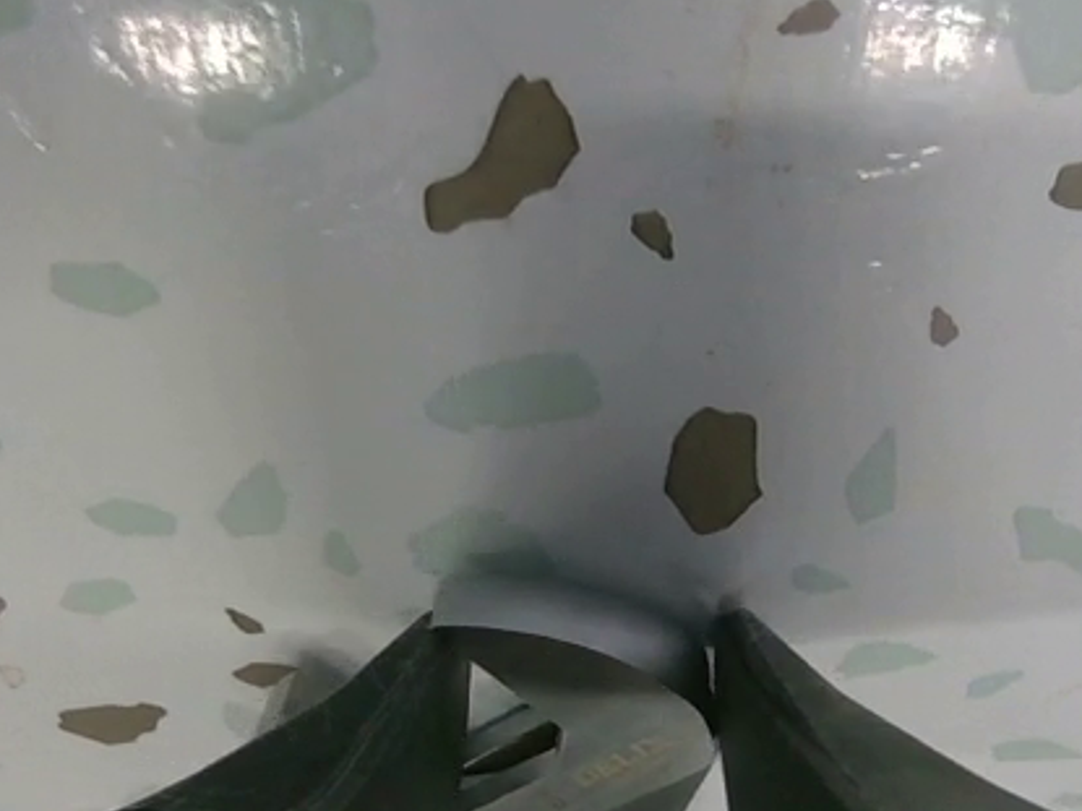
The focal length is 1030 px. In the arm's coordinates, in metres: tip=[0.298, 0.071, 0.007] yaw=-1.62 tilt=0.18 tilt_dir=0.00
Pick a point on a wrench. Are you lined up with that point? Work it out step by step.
Wrench: at (582, 778)
Where the gripper would land: (590, 629)
Offset right in the picture ≈ -0.001 m
Offset up in the picture ≈ -0.022 m
Picture right, in the arm's axes = (cos(yaw), sin(yaw)) = (cos(-1.62), sin(-1.62)) = (-0.049, -0.999)
Picture up, in the arm's axes = (-sin(yaw), cos(yaw)) = (0.999, -0.049)
Move = offset right × picture right + offset up × picture up = -0.001 × (-0.049, -0.999) + (-0.022) × (0.999, -0.049) = (-0.022, 0.002) m
New position = tip + move = (0.298, 0.071) + (-0.022, 0.002) = (0.276, 0.073) m
Distance to move = √((-0.022)² + 0.002²) = 0.022 m
Lined up (within 0.02 m)? 0.022 ≥ 0.02, so no
